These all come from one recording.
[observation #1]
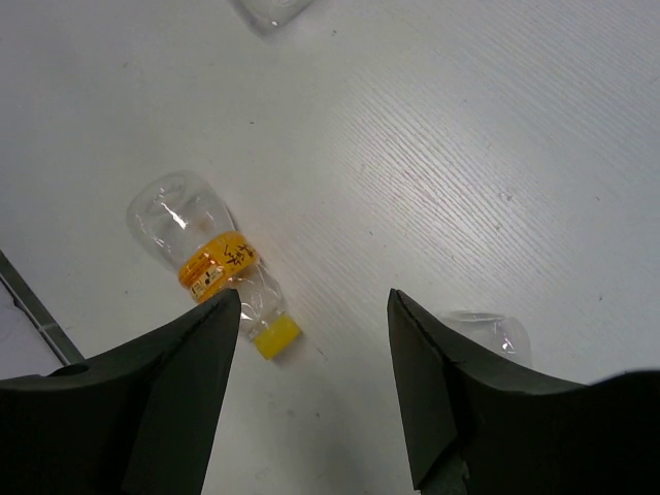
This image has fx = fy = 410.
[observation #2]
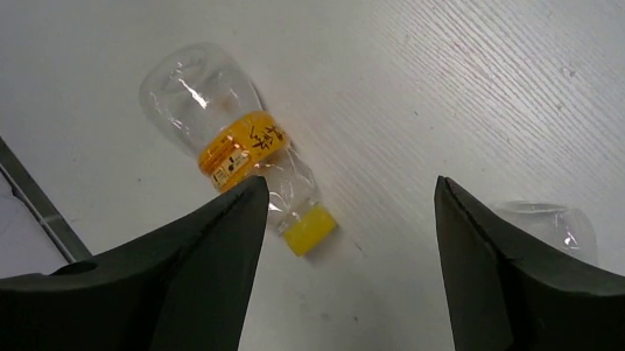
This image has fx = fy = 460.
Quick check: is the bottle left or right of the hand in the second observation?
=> left
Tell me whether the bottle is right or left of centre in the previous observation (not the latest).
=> left
